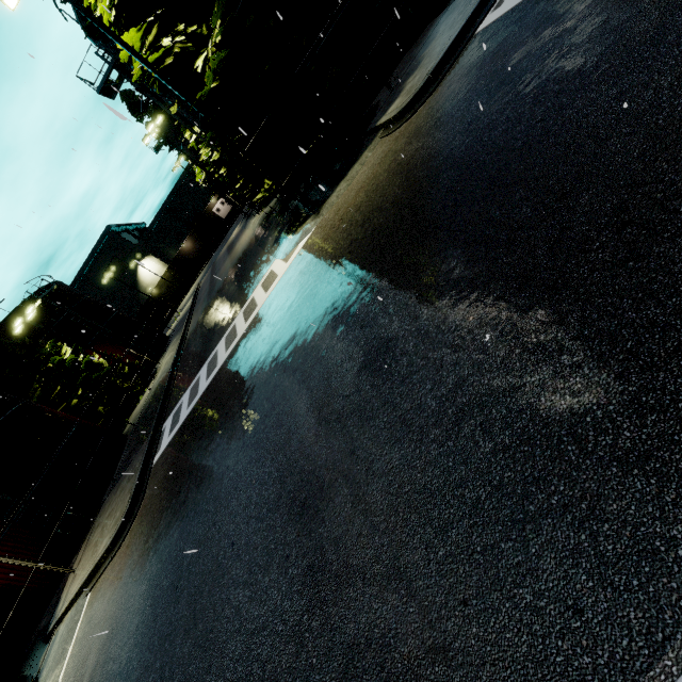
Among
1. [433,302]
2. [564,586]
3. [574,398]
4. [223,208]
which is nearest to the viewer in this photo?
[564,586]

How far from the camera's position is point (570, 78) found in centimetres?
484

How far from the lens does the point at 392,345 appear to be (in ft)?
16.1

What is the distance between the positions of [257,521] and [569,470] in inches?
180

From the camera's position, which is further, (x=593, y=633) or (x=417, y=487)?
(x=417, y=487)

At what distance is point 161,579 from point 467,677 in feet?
23.6

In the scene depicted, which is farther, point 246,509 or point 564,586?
point 246,509

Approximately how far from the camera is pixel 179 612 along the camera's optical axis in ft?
19.1

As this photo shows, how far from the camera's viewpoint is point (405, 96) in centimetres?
1056

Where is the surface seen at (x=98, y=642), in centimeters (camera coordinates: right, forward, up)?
(-578, 812, -717)

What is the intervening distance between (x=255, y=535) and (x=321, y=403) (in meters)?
2.22

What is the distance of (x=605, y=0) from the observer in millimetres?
5145

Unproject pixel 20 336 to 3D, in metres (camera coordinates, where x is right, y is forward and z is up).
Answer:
(-27.86, 29.67, 0.42)

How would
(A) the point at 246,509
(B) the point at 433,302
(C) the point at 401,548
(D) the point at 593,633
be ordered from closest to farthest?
(D) the point at 593,633
(C) the point at 401,548
(B) the point at 433,302
(A) the point at 246,509

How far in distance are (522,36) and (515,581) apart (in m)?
9.21

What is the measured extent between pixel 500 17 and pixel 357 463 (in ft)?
35.8

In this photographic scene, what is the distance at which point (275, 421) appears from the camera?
6688mm

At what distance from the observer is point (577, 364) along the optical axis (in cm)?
279

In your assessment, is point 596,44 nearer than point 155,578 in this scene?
Yes

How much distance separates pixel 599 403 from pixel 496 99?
6.28 m

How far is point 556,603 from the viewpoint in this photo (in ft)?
7.06

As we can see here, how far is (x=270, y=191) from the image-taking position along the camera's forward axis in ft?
44.8

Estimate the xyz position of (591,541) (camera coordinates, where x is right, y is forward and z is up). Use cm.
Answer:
(160, 217, -128)
